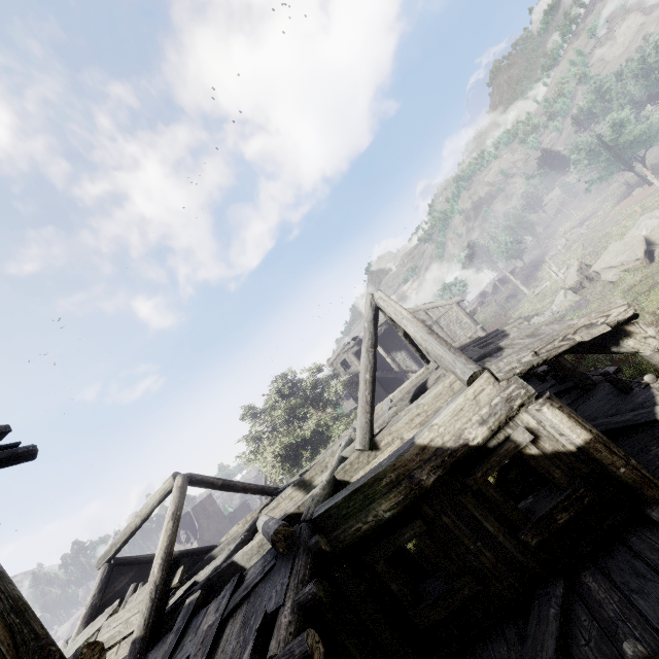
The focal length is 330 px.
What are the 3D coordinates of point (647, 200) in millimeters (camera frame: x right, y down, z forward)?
(33953, -13812, 35219)

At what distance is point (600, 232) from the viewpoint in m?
39.0

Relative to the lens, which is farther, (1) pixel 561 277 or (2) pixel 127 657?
(1) pixel 561 277

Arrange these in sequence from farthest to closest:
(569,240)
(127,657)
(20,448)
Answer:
(569,240) > (127,657) > (20,448)

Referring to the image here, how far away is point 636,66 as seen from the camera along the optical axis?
56438 millimetres

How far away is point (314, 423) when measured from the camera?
21.8 meters

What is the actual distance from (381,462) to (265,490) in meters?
9.93

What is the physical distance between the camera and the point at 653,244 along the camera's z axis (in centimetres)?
2062

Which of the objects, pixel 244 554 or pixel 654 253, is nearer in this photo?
pixel 244 554

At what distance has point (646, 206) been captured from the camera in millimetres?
33469

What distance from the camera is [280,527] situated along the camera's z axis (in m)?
5.78

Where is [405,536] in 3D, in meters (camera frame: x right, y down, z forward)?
(1.35, 3.70, 5.88)

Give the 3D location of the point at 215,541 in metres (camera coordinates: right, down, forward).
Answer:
(-16.21, 30.14, 46.94)

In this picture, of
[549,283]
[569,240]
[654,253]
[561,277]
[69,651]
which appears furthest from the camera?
[569,240]

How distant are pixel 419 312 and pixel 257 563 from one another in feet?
84.7

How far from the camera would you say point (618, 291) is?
57.4 ft

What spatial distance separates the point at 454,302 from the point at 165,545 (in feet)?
85.0

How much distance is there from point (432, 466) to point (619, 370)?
7381 mm

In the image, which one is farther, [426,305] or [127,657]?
[426,305]

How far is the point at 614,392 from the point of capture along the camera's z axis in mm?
8523

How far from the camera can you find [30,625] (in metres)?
3.18

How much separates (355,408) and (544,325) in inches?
1058

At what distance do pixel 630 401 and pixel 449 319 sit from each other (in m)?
21.6
